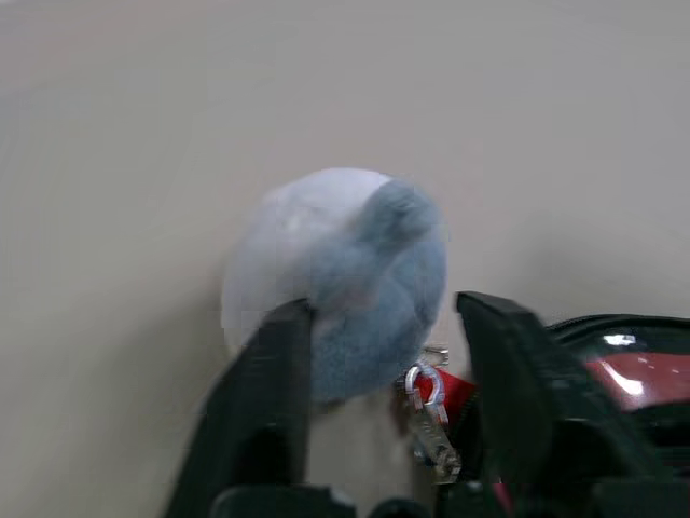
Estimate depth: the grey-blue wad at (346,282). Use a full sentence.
The grey-blue wad at (346,282) appears at a camera distance of 9.8 cm.
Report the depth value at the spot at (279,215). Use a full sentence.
Relative to the camera, the spot at (279,215) sits at a depth of 11.6 cm.
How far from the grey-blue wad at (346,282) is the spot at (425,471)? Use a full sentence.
From the spot at (425,471) to the grey-blue wad at (346,282) it is 8.5 cm.
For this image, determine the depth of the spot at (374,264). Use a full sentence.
The z-distance from the camera to the spot at (374,264) is 9.8 cm.
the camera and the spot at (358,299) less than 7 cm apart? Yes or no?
No.
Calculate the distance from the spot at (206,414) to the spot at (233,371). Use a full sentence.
A straight line from the spot at (206,414) to the spot at (233,371) would be 0.8 cm long.
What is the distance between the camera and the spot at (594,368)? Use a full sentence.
Looking through the camera, the spot at (594,368) is about 15.6 cm away.
